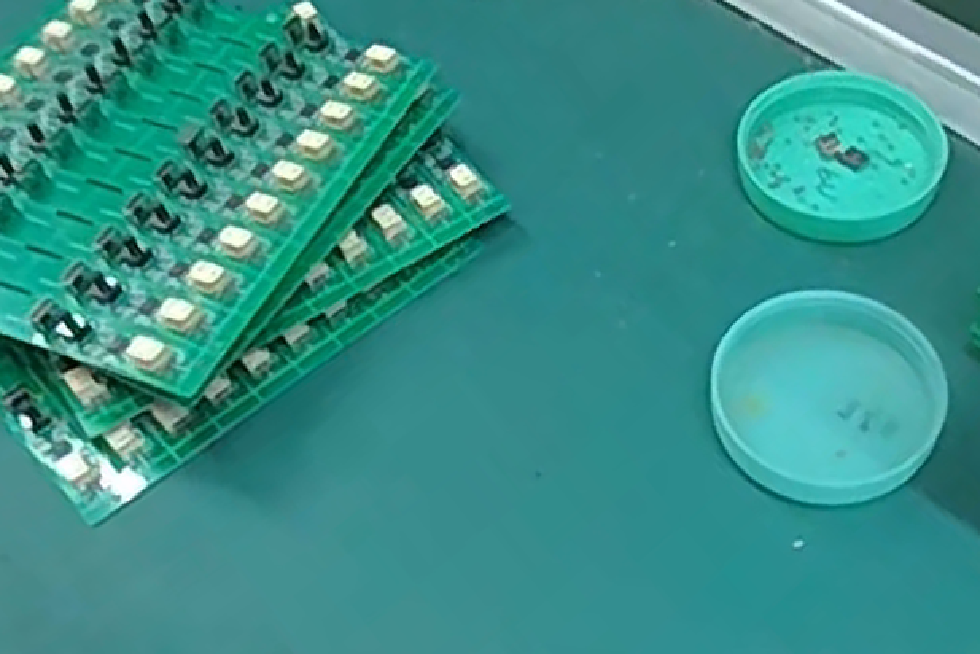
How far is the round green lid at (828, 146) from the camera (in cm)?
38.6
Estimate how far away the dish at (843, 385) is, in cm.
33.1
